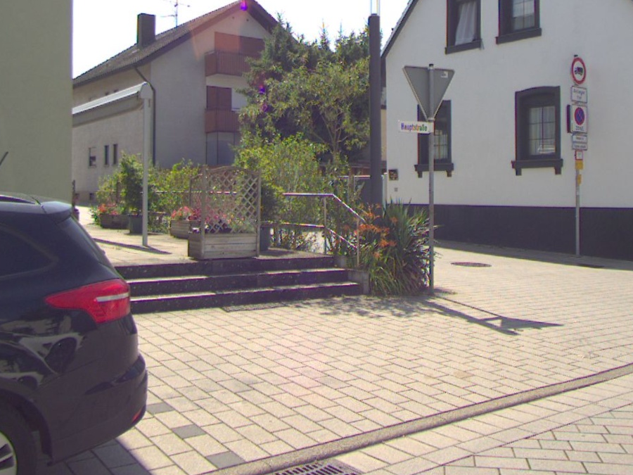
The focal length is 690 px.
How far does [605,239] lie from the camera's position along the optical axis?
15.5m

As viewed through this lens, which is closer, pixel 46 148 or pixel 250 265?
pixel 46 148

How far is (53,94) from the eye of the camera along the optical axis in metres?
7.09

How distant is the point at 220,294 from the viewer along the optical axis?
849cm

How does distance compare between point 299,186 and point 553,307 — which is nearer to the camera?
point 553,307

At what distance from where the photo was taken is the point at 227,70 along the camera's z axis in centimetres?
3428

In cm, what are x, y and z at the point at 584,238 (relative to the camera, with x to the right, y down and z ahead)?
(596, 0, 1584)

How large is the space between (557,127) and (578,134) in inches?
24.3

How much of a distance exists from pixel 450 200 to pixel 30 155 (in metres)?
13.4

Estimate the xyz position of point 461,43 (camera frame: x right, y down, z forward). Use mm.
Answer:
(3783, -4905, 18073)

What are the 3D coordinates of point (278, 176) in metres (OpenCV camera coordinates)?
(-0.67, -1.01, 11.96)

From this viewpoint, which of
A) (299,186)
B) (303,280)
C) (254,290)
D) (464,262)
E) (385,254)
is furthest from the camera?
(464,262)

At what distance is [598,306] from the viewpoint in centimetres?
907

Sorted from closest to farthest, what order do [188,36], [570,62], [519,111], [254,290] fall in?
[254,290]
[570,62]
[519,111]
[188,36]

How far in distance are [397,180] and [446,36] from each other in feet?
13.7

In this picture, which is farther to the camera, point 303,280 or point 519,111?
point 519,111

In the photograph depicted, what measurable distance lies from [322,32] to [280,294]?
1997cm

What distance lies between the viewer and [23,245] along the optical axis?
10.6 feet

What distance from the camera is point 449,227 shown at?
18.9 m

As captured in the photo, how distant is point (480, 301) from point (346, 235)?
2.45m

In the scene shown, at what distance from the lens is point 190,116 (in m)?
34.5

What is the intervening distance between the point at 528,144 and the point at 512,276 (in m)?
6.71

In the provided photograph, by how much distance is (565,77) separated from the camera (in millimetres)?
15944
